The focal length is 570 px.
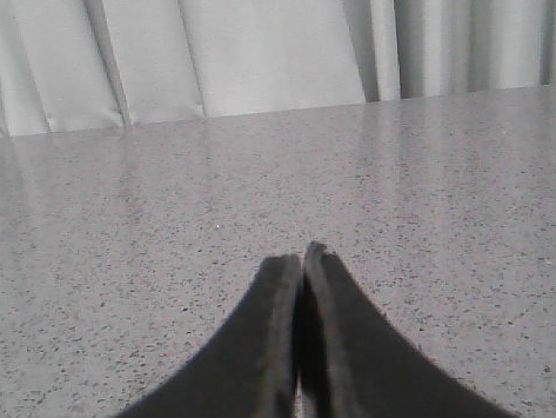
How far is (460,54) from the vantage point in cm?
69.5

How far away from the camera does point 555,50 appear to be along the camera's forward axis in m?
0.712

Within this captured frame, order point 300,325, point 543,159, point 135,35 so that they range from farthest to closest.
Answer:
point 135,35, point 543,159, point 300,325

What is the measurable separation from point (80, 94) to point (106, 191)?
0.237 meters

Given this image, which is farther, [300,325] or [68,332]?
[68,332]

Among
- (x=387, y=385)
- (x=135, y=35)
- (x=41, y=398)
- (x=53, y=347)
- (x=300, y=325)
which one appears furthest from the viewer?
(x=135, y=35)

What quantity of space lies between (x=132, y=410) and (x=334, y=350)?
0.028 meters

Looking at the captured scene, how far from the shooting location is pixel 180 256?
369mm

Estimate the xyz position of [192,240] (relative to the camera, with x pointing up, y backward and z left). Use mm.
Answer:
(-21, -387, 57)

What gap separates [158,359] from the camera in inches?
10.87

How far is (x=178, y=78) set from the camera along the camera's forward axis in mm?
672

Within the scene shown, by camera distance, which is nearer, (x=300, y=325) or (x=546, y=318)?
(x=300, y=325)

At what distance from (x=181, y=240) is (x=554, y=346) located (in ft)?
0.758

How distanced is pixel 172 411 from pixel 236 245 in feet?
1.004

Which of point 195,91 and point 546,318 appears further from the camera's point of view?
point 195,91

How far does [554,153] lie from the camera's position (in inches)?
18.41

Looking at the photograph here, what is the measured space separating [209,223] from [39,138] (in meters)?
0.370

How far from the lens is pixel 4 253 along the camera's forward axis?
400mm

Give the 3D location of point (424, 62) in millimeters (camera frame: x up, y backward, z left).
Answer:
(179, -694, -181)

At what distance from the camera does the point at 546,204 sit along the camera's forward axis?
384 millimetres

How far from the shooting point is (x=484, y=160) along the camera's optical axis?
0.469m

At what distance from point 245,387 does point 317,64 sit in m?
0.632

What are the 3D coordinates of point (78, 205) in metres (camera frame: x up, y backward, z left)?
(0.003, -0.470, 0.159)
